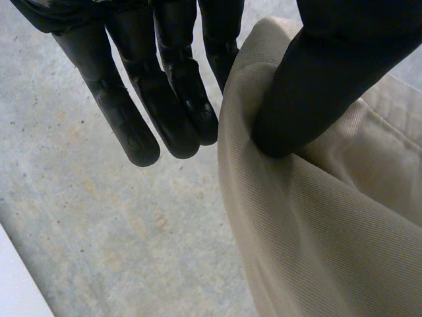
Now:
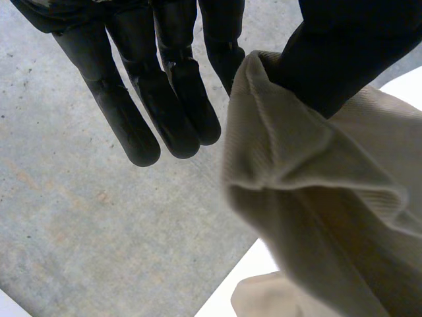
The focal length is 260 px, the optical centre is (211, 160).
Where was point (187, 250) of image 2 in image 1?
[246, 306]
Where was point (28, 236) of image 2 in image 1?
[81, 250]
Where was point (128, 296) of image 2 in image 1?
out of view
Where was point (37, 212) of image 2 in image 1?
[95, 226]
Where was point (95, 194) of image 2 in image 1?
[155, 218]
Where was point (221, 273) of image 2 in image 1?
out of view
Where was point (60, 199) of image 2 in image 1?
[119, 217]
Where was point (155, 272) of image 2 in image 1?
out of view
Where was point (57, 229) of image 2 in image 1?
[110, 249]
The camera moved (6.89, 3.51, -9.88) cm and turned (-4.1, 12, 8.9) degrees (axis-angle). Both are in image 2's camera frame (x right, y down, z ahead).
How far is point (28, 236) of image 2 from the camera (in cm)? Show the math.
Match in image 1: (81, 250)
Lens distortion: small
With the camera's turn undone = (81, 250) rotated by (4.1, -12, -8.9) degrees = (26, 265)
Disparity in y = 265 - 236 = 29 px
Pixels from centre = 265 - 160 = 105 px
Depth = (focal length · move down - pixels from centre · move ahead) / disparity = (260 · 3.51 - 105 · (-9.88)) / 29 = (912.6 - (-1037.4)) / 29 = 1950 / 29 = 67.2 cm
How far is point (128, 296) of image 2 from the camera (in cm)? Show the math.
Match in image 1: out of view, so can't triangulate
Depth by eye ≈ 68.9 cm
